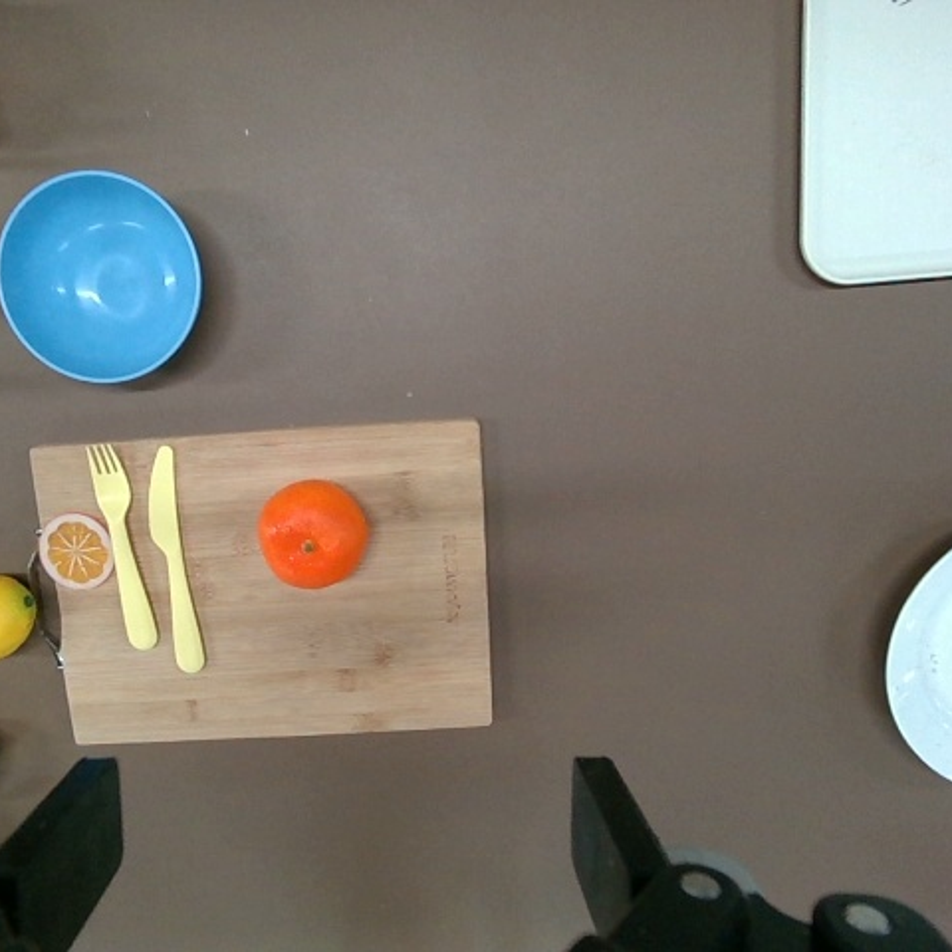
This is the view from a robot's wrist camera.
If the orange at x=314, y=526 were nudged away from the picture's centre line, which way would it travel, right or left?
Options: right | left
left
If only a small saucer is free to put one down on, which would fit on it less easily, the orange at x=314, y=526 or the cutting board at x=379, y=649?
Options: the cutting board | the orange
the cutting board
